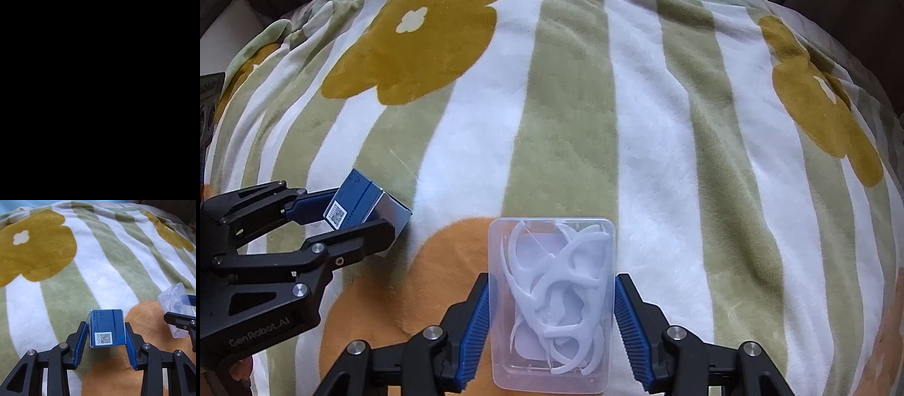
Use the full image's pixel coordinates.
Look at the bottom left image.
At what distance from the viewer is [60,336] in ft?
0.441

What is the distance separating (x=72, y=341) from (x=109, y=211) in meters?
0.412

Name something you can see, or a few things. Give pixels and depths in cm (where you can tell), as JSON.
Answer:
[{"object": "small blue box", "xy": [107, 328], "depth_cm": 10.2}, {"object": "case", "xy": [175, 311]}, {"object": "plush blanket", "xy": [87, 267], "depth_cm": 19.2}]

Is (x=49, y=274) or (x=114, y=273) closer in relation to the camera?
(x=49, y=274)

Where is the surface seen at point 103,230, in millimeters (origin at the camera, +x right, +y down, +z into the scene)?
(12, -172, 250)

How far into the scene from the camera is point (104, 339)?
0.317 ft

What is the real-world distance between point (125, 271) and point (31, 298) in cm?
17.4

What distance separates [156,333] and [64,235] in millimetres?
274

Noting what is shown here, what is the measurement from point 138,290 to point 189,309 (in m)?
0.102

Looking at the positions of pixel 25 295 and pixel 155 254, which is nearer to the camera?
pixel 25 295

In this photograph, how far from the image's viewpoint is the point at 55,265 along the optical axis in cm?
18.4

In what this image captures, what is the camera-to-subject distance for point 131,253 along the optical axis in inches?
9.28

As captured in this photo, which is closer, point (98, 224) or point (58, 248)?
point (58, 248)

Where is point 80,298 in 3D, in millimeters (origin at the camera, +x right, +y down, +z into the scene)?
(-26, 1, 162)

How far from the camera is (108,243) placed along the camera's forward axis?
0.230m

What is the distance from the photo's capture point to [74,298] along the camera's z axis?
0.160 meters

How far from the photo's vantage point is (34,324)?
131 millimetres

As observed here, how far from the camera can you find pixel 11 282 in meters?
0.151
